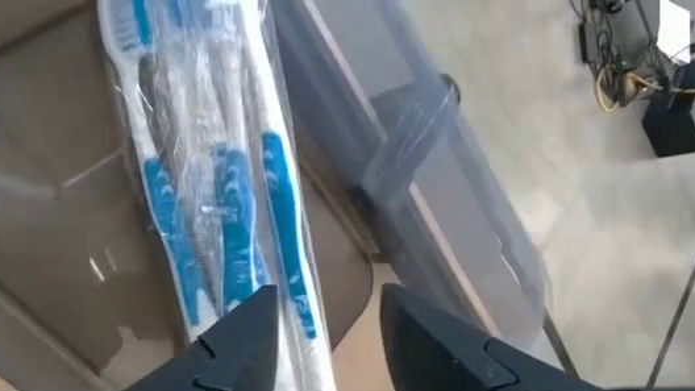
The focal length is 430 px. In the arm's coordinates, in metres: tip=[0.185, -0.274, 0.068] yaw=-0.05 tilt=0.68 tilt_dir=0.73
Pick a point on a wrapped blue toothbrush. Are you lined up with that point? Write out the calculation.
Wrapped blue toothbrush: at (224, 250)
Spot straight below the gripper: (303, 302)
Offset right in the picture ≈ -0.018 m
Offset up in the picture ≈ 0.015 m
Picture right, in the arm's axes = (cos(yaw), sin(yaw)) = (cos(-0.05), sin(-0.05)) = (0.999, -0.050)
Picture up, in the arm's axes = (-sin(yaw), cos(yaw)) = (0.050, 0.999)
Move = offset right × picture right + offset up × picture up = -0.018 × (0.999, -0.050) + 0.015 × (0.050, 0.999) = (-0.017, 0.016) m
Target = tip + move = (0.185, -0.274) + (-0.017, 0.016) = (0.168, -0.258) m
Distance to move = √((-0.017)² + 0.016²) = 0.023 m
Lined up (within 0.02 m)? 0.023 ≥ 0.02, so no
